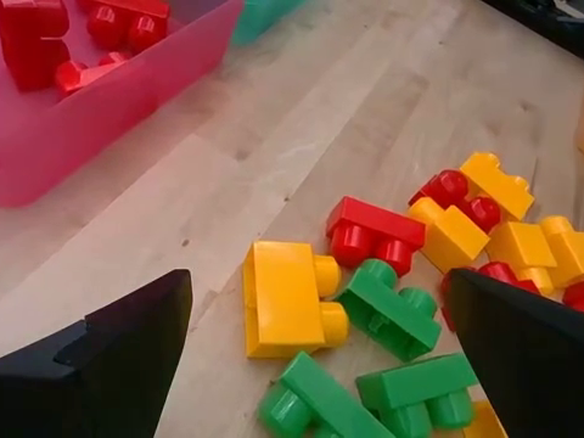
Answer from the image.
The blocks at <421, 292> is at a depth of 26 cm.
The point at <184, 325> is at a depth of 10 cm.
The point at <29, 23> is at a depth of 25 cm.
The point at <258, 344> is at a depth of 22 cm.
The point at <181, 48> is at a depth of 28 cm.
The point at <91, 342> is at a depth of 7 cm.
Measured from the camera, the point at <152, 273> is 25 cm away.
